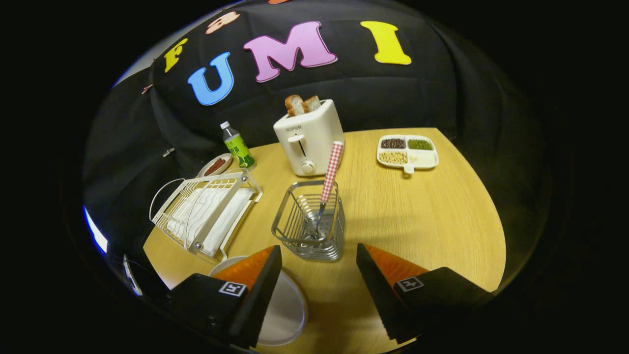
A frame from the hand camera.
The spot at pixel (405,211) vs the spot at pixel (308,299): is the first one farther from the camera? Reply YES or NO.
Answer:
YES.
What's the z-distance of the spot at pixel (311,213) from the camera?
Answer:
I'd estimate 26.1 centimeters.
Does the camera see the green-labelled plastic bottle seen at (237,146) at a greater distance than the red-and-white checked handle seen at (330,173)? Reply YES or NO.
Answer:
YES.
